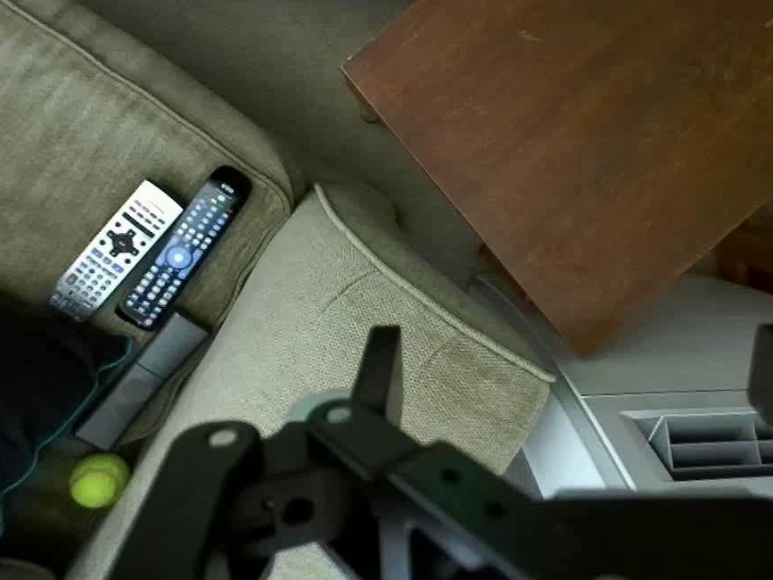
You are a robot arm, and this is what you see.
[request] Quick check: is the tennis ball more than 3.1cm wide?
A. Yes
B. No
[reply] A
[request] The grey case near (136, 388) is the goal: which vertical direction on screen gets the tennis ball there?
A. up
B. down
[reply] A
